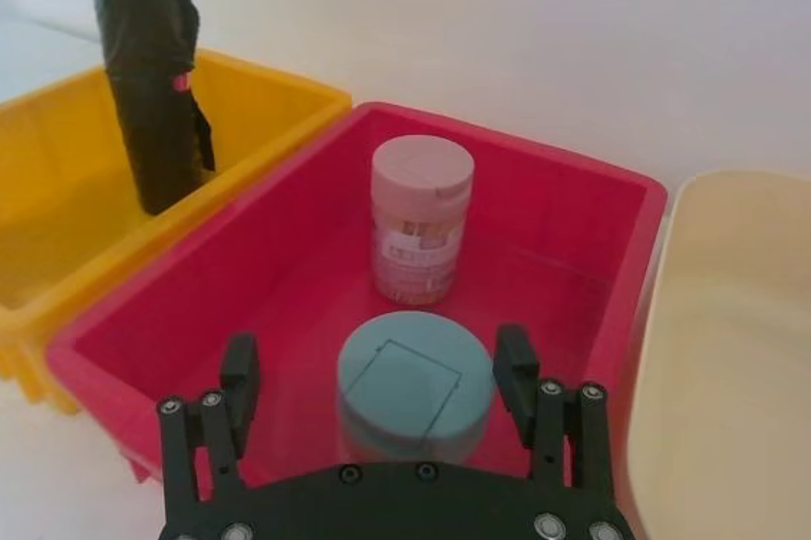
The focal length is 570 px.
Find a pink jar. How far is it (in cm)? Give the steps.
Location: (419, 223)
Edges: (372, 216), (465, 223)
Size in pixels = sqrt((465 - 372)**2 + (223 - 216)**2) = 93 px
True size ~ 4.6 cm
Distance = focal length * true size / size in pixels = 570 * 4.6 / 93 = 28.2 cm
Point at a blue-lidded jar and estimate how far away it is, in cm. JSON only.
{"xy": [411, 374], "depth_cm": 17.5}
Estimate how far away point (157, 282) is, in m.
0.231
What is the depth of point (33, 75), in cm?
55.4
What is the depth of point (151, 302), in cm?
23.1
